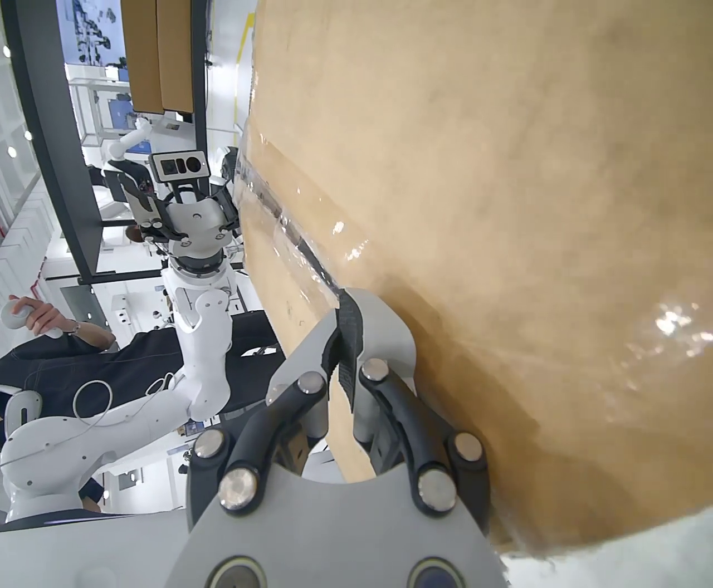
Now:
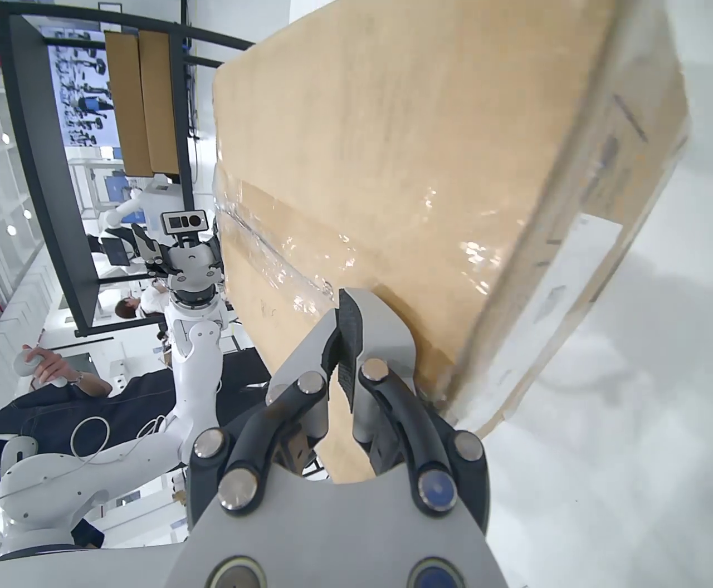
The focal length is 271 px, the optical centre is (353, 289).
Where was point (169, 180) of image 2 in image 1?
[181, 118]
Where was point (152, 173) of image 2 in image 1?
[162, 110]
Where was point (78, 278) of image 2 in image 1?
[79, 216]
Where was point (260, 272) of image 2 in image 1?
[303, 282]
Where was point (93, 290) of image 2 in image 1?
[96, 232]
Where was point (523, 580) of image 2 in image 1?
out of view
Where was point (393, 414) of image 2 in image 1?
on the gripper
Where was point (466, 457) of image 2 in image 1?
on the gripper
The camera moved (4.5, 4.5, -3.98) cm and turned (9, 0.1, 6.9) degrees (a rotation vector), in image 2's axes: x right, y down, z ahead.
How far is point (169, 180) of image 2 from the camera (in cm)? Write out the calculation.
Same point in image 1: (181, 118)
Lens distortion: too large to triangulate
Depth by eye ≈ 70.3 cm
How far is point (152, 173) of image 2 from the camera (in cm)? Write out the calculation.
Same point in image 1: (162, 110)
Lens distortion: too large to triangulate
Depth by eye ≈ 63.5 cm
